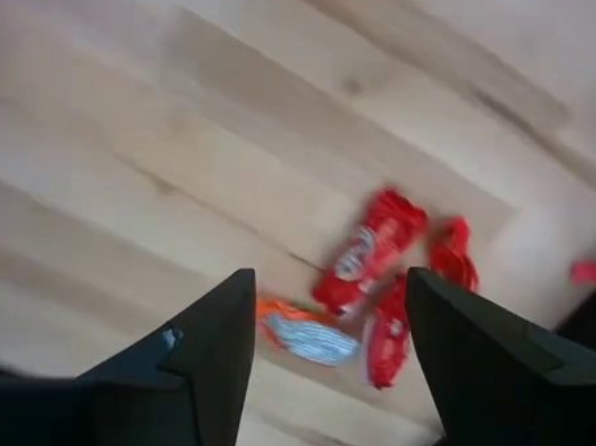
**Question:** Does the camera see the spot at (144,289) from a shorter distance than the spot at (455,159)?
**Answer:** No.

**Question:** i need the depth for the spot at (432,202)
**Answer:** Looks like 10 in.

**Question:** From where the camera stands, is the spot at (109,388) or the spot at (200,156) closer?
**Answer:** Looks like the spot at (109,388).

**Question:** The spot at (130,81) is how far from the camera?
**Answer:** Roughly 9 in from the viewpoint.

